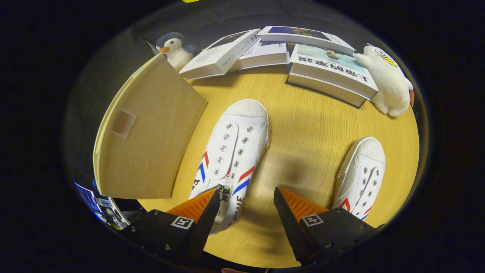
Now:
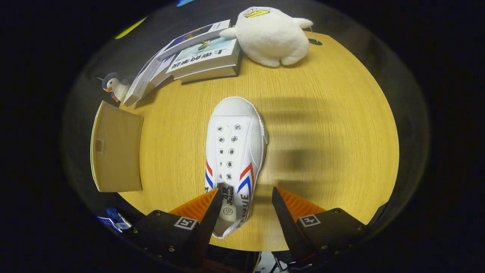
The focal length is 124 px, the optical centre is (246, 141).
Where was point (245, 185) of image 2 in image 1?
moved
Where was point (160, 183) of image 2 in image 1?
hidden
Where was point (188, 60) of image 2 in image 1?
[324, 63]
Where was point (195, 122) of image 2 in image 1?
[313, 145]
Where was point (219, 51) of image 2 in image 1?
[361, 78]
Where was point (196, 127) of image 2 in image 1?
[314, 152]
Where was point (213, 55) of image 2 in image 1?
[357, 79]
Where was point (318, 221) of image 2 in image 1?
on the gripper
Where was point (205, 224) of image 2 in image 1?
on the gripper
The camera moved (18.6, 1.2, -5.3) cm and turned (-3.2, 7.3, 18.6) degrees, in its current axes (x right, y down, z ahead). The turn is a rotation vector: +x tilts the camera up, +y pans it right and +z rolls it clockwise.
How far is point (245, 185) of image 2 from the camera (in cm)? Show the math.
Match in image 1: it moved, so can't triangulate
Depth ~ 14.4 cm
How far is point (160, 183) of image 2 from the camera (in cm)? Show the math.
Match in image 1: hidden, so can't triangulate
Depth ~ 25.0 cm
